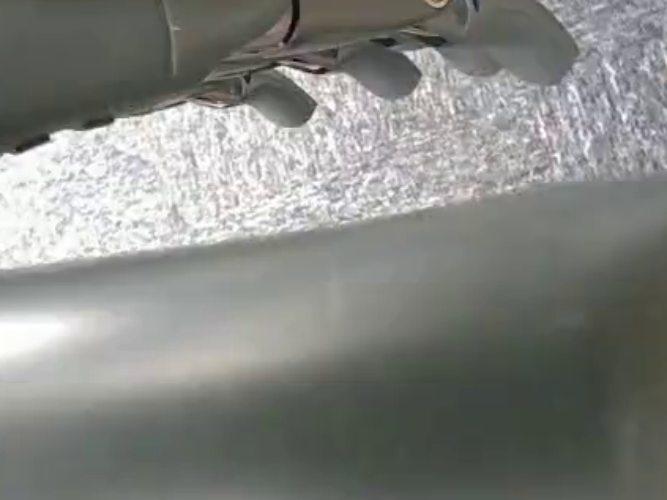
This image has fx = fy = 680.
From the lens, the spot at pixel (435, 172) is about 24.7 inches away.
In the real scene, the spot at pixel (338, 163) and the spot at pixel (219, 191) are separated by 5.8 inches, point to point.
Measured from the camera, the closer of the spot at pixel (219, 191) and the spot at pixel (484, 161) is the spot at pixel (484, 161).
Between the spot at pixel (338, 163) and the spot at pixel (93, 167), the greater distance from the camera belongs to the spot at pixel (93, 167).
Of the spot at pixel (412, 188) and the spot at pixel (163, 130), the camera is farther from the spot at pixel (163, 130).
